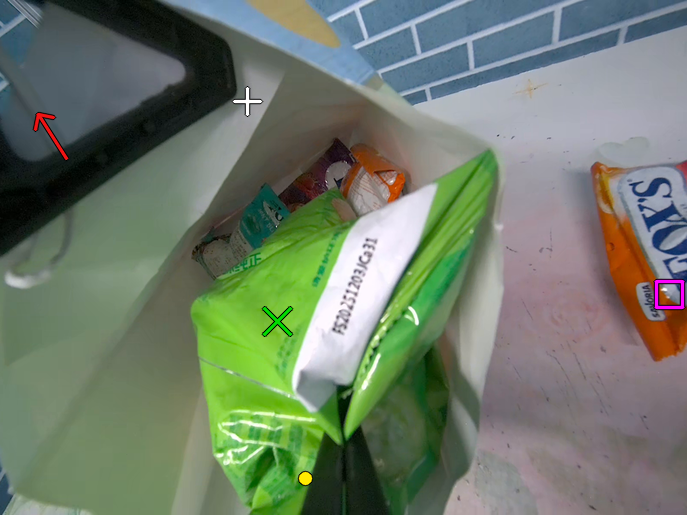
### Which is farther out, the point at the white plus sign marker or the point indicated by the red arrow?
point at the white plus sign marker

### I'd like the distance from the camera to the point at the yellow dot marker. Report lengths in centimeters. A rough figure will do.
8

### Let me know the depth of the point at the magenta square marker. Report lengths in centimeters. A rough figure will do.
17

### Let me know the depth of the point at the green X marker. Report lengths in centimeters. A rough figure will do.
8

